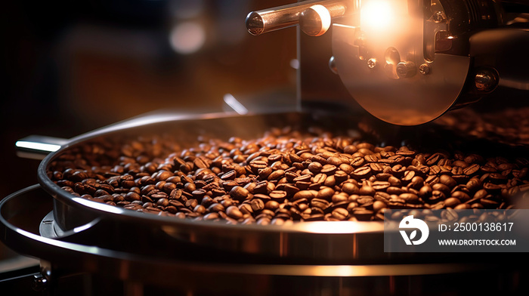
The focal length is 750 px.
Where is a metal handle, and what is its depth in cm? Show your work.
Pixel: (38, 146)
Edge pixels: (17, 149), (67, 141)
Size in pixels = √((67 − 17)² + (149 − 141)²) = 51 px
Physical size ≈ 4.0 cm
Depth = focal length × physical size / size in pixels = 750 × 4.0 / 51 = 58.8 cm
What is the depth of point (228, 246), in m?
0.394
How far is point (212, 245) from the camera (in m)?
0.396
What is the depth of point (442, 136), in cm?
53.2
